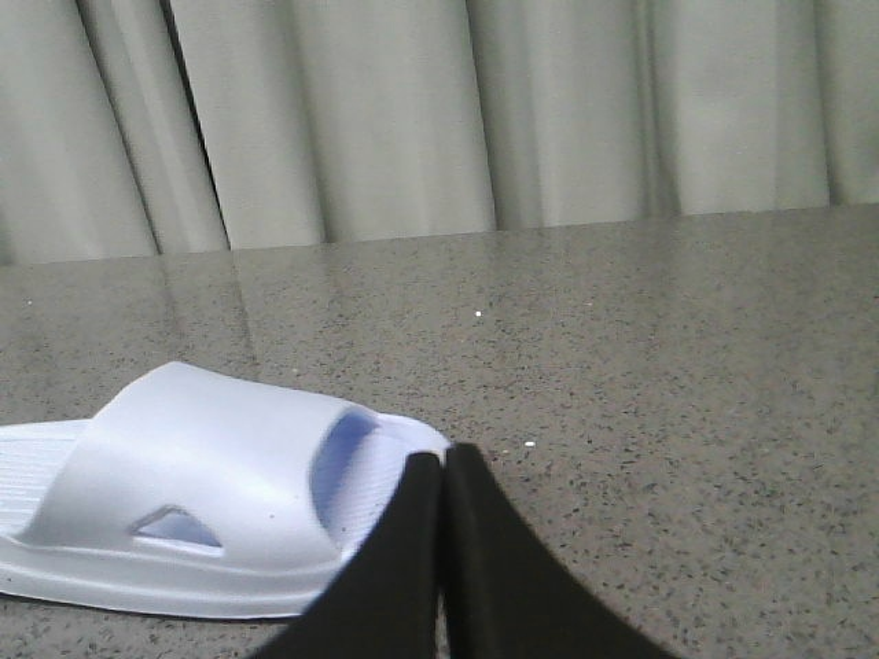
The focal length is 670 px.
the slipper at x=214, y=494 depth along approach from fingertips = 8.5 centimeters
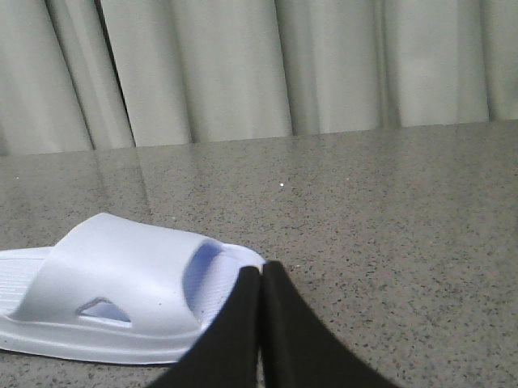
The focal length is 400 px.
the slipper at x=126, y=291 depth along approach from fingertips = 8.5 centimeters
